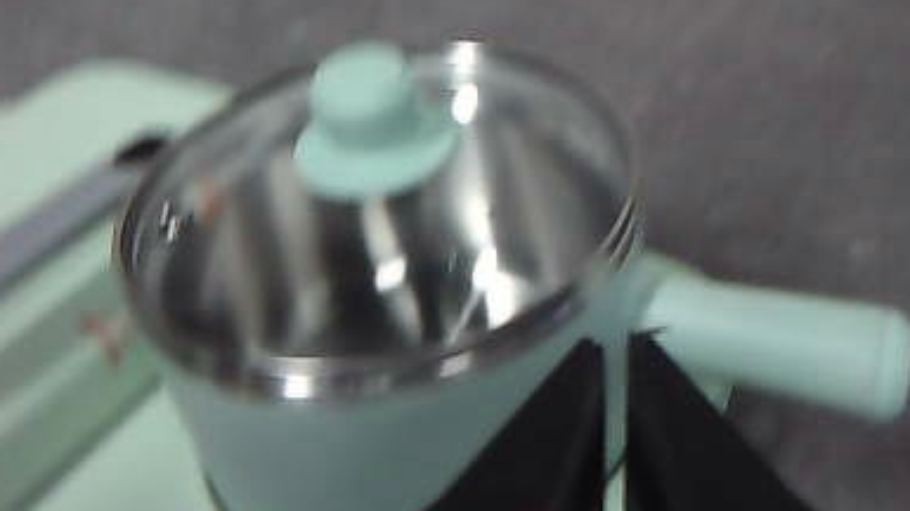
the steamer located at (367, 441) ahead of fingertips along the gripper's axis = 13 centimeters
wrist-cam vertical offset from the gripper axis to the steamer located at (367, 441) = Down: 11 centimeters
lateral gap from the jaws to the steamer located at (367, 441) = Left: 6 centimeters
